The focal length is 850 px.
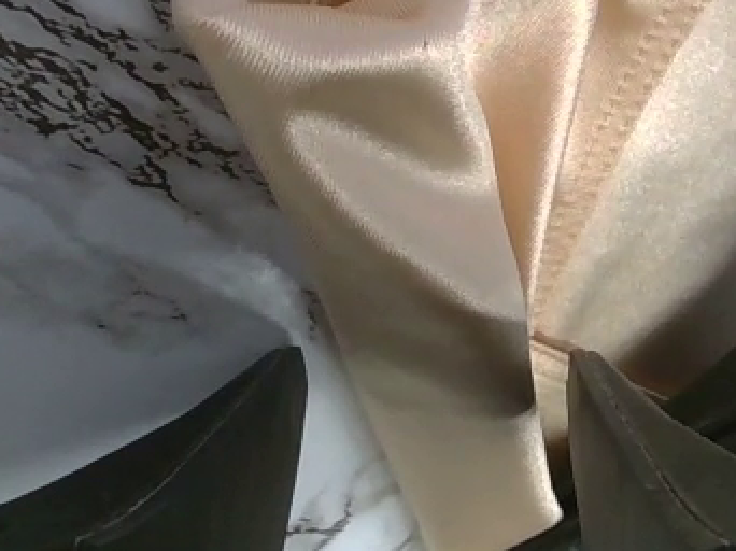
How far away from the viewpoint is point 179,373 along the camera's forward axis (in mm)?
144

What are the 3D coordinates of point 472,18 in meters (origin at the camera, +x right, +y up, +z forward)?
(0.014, 0.034, 0.109)

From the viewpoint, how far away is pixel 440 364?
0.149m

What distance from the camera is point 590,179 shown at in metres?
0.168

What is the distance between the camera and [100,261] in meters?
0.127

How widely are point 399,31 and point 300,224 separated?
3.3 cm

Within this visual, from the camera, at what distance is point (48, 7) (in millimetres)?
107

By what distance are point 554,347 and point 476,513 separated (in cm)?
4.1

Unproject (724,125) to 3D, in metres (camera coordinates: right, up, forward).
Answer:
(0.081, 0.034, 0.183)

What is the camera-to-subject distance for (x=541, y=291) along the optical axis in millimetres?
179

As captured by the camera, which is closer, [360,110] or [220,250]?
[360,110]

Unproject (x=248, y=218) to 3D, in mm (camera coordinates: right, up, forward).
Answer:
(-18, 9, 136)

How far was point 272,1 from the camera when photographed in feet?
0.366

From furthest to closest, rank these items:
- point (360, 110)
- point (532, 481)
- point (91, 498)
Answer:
point (532, 481)
point (360, 110)
point (91, 498)

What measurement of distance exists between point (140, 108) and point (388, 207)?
3.6 centimetres

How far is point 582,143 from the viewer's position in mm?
161

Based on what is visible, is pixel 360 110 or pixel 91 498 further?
pixel 360 110

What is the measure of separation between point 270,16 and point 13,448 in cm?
7.9

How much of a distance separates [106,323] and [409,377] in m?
0.053

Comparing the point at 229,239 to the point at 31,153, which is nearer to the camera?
the point at 31,153

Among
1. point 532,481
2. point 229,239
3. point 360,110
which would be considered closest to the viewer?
point 360,110

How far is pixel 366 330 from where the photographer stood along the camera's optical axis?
14.5 centimetres
